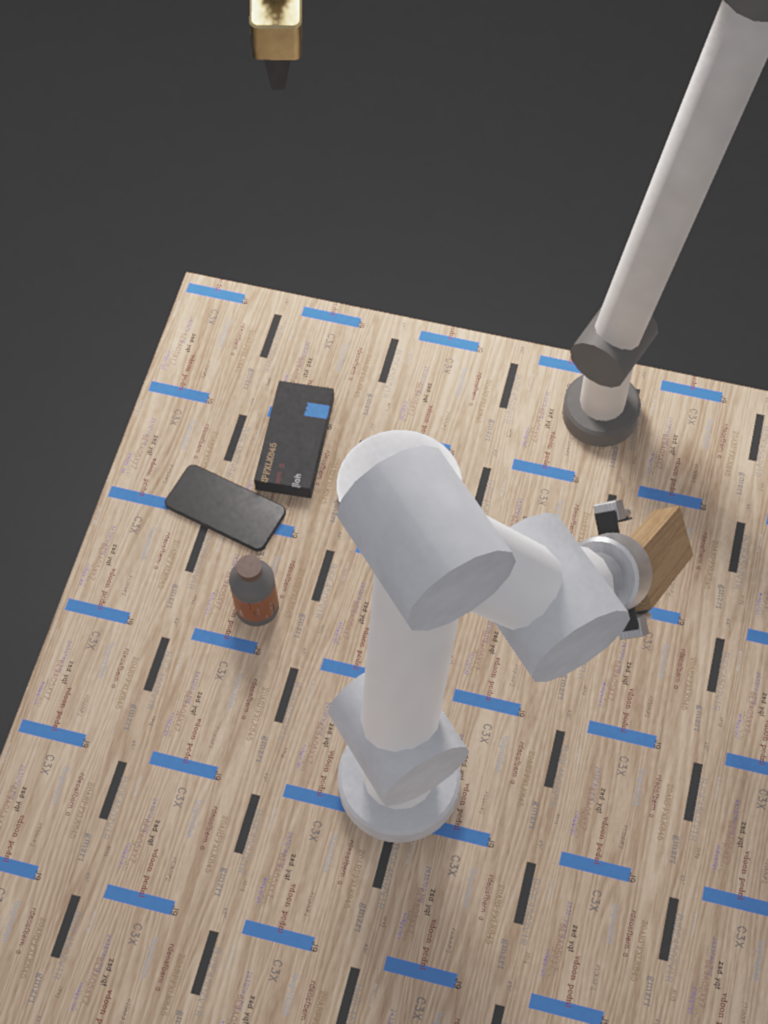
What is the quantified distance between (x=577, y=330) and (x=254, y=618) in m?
1.285

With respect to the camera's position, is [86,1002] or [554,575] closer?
[554,575]

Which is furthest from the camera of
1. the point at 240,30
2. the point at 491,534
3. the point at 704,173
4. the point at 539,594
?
the point at 240,30

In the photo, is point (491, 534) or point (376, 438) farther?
point (376, 438)

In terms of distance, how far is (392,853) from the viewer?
1893mm

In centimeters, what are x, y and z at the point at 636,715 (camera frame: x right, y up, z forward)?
(30.0, -24.2, 196.7)

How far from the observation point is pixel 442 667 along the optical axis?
156.6 centimetres

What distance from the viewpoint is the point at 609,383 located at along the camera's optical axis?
79.08 inches

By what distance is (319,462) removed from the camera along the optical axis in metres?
2.131

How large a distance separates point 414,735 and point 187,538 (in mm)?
529

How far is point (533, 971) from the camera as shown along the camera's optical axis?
1829 millimetres

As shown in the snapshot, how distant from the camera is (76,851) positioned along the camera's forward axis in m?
1.900

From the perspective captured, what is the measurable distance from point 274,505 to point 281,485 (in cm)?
2.7

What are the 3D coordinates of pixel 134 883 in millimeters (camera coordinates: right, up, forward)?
(-284, -422, 1882)

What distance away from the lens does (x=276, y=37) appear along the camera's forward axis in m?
1.849

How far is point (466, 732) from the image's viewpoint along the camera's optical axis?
6.432ft

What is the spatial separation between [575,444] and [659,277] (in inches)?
14.33
